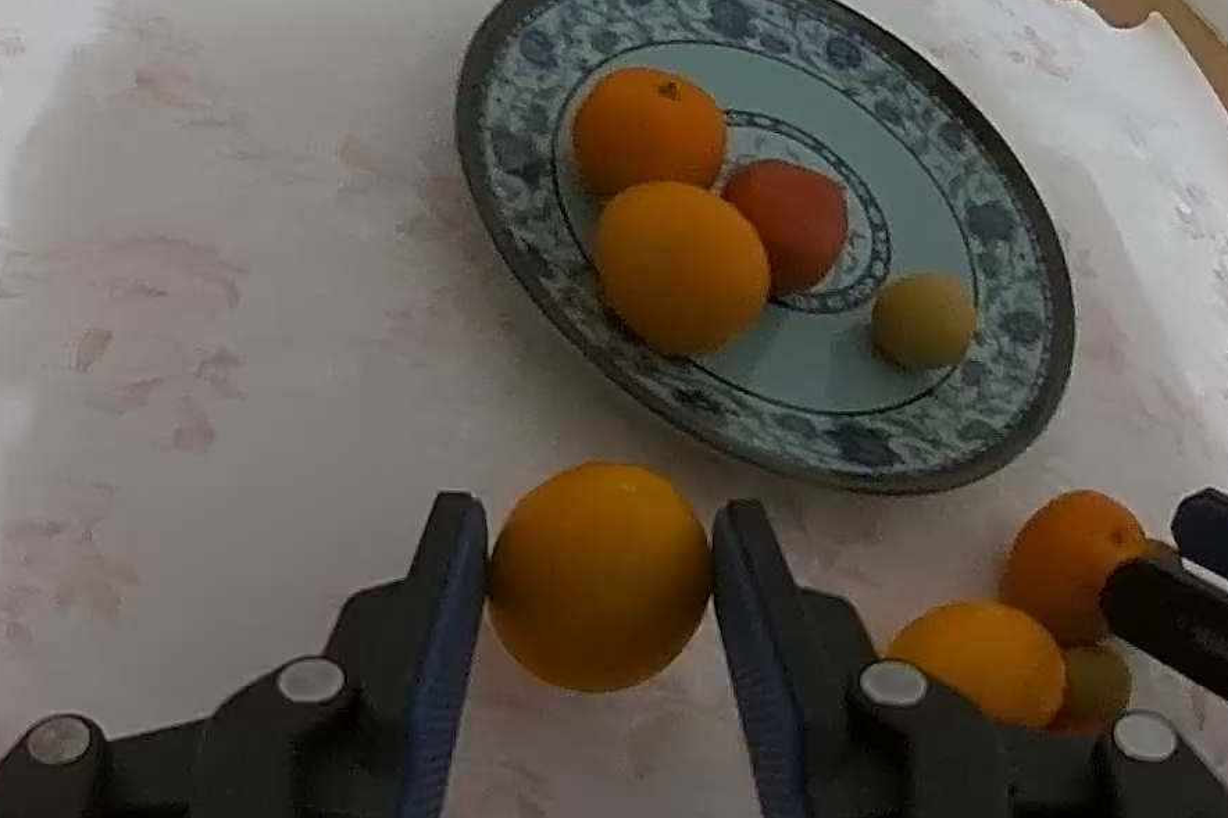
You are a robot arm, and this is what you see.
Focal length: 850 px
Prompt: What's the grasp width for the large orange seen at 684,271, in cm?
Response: About 3.7 cm across.

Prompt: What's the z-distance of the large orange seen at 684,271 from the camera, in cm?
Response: Around 16.2 cm.

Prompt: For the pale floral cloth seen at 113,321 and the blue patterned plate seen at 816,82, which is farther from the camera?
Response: the blue patterned plate

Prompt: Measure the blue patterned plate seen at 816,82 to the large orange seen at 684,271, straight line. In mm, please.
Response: My estimate is 124 mm.

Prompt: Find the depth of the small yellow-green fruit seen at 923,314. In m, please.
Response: About 0.187 m from the camera.

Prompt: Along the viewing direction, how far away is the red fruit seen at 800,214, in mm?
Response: Maybe 181 mm.

